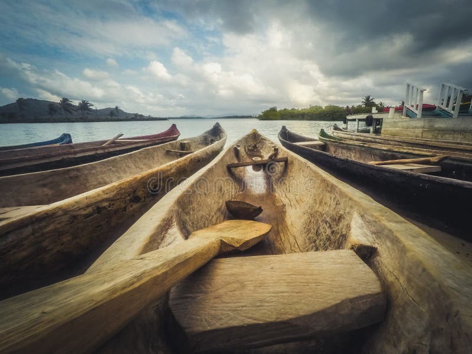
The overall length of the wooden crossbeam seen at (256, 162) works out to 52 centimetres.
The real-world width of the wooden crossbeam seen at (256, 162) is close to 4 centimetres.
From where the picture was taken, the wooden paddle seen at (412, 160) is about 159 centimetres away.
The distance separating the wooden crossbeam seen at (256, 162) and the wooden paddle seen at (412, 160) is roughly 114 centimetres.
